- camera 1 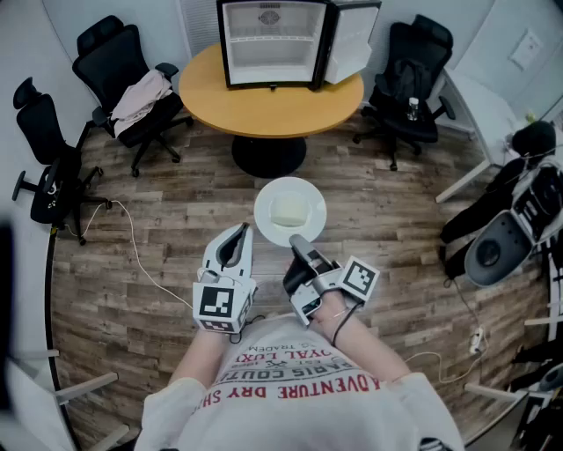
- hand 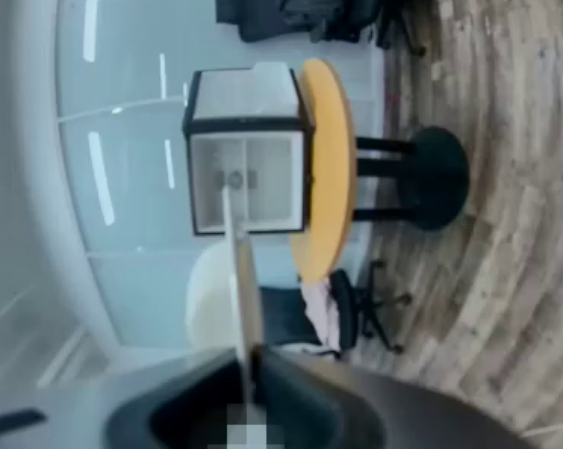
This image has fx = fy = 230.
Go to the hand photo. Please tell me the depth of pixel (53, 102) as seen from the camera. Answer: 1.06 m
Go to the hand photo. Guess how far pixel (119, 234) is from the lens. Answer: 1.47 m
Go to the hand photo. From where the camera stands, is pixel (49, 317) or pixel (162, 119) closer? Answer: Pixel (162, 119)
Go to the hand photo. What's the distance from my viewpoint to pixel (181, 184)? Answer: 1.44 m
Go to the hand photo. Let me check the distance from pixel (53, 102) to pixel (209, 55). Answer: 1.20 m
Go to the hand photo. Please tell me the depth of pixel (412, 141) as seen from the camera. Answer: 1.24 m
